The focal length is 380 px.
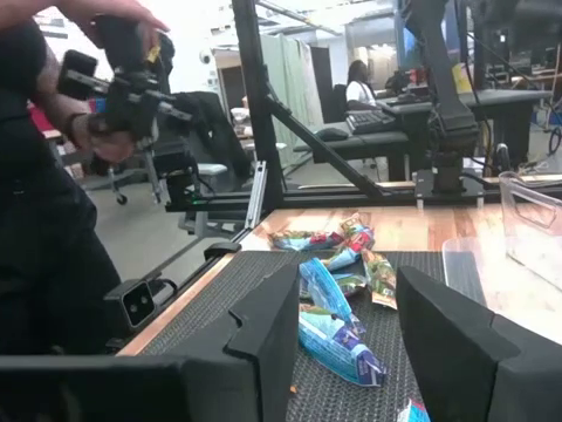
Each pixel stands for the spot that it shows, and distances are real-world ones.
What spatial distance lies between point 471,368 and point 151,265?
2994 mm

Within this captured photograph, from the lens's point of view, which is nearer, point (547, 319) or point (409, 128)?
point (547, 319)

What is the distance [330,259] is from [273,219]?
29.4cm

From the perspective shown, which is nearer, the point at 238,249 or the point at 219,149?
the point at 238,249

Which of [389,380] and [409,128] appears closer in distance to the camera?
[389,380]

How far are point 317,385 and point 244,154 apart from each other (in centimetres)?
209.6

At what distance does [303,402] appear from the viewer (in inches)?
12.48

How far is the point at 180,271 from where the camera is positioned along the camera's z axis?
2730 mm

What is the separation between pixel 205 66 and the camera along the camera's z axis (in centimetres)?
480.6

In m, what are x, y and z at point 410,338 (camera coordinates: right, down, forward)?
(0.032, 0.031, 0.092)

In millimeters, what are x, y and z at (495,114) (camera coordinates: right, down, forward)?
(685, -308, 1160)

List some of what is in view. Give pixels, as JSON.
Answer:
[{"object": "person", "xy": [6, 176]}]

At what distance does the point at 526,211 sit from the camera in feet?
1.46

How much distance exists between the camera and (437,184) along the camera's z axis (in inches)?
28.39

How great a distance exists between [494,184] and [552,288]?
1.169 feet

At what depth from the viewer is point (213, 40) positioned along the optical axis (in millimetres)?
4724

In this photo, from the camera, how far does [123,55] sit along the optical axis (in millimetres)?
473

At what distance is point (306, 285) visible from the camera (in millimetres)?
428
